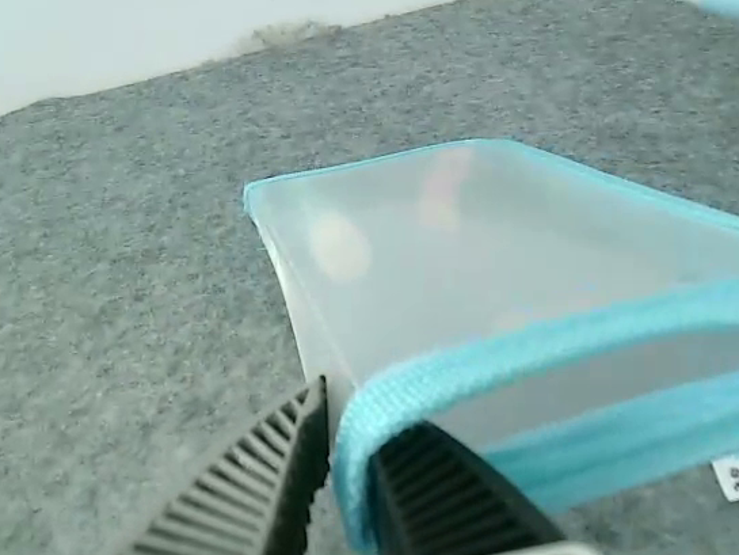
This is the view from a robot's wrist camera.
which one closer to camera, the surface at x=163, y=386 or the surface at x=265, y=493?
The surface at x=265, y=493.
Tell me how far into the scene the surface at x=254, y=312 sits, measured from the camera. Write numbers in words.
Twenty-four centimetres.
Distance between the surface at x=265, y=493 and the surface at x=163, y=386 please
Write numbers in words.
Fifteen centimetres.
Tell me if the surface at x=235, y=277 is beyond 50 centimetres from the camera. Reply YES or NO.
NO.
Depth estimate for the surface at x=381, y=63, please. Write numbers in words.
Thirty-four centimetres.
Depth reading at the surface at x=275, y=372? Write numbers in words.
Twenty-two centimetres.
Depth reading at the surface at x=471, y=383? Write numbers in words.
Eleven centimetres.
